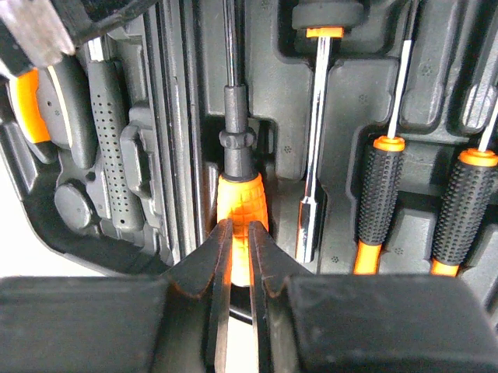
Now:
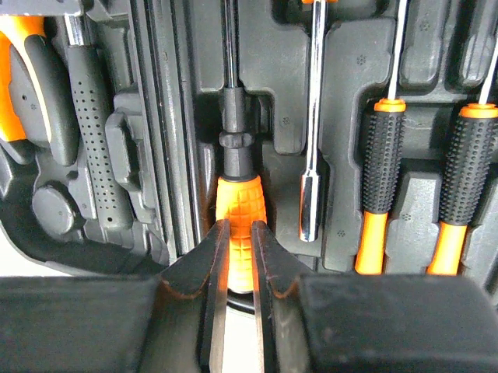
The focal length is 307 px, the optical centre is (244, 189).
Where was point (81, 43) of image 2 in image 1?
[101, 59]
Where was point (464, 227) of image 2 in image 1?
[455, 267]
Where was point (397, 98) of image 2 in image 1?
[397, 136]
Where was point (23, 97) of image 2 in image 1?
[48, 103]
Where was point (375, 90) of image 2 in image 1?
[375, 127]
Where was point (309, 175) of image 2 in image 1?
[307, 201]
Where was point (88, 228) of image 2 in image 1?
[103, 225]
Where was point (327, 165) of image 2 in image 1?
[325, 194]
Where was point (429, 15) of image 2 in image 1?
[432, 61]
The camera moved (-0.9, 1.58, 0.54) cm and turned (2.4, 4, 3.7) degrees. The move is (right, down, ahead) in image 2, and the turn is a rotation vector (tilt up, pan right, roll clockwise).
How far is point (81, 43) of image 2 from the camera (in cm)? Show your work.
Match in image 1: (101, 59)
Lens distortion: small
With the camera's turn undone = (101, 59) rotated by (-2.4, -4, -3.7) degrees = (69, 80)
Disparity in y = 80 - 43 = 37 px
Pixels from centre = 80 - 189 = -109 px
Depth = (focal length × move down - pixels from centre × move ahead) / disparity = (307 × 1.58 - (-109) × 0.54) / 37 = (485.06 - (-58.86)) / 37 = 543.92 / 37 = 14.7 cm
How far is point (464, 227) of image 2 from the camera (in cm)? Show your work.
Match in image 1: (455, 267)
Lens distortion: small
With the camera's turn undone = (455, 267) rotated by (-2.4, -4, -3.7) degrees = (432, 264)
Disparity in y = 264 - 227 = 37 px
Pixels from centre = 264 - 189 = 75 px
Depth = (focal length × move down - pixels from centre × move ahead) / disparity = (307 × 1.58 - 75 × 0.54) / 37 = (485.06 - 40.5) / 37 = 444.56 / 37 = 12.0 cm
